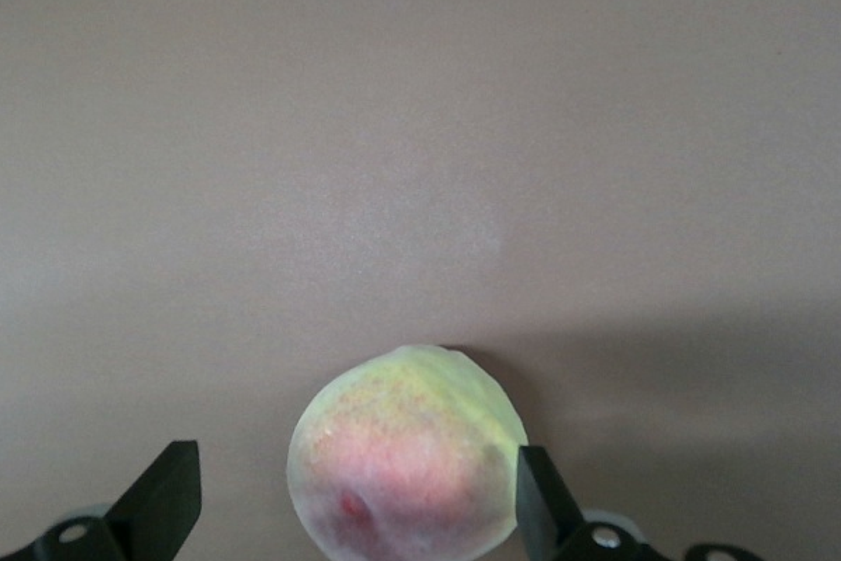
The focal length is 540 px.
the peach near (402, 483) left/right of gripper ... Right
